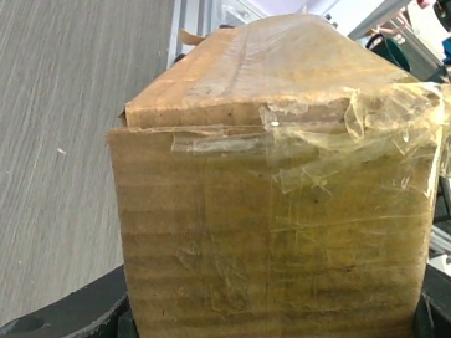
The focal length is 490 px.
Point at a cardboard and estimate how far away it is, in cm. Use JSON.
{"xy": [278, 160], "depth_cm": 7.9}
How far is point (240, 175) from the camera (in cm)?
8.0
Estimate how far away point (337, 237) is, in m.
0.084
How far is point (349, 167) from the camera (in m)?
0.080
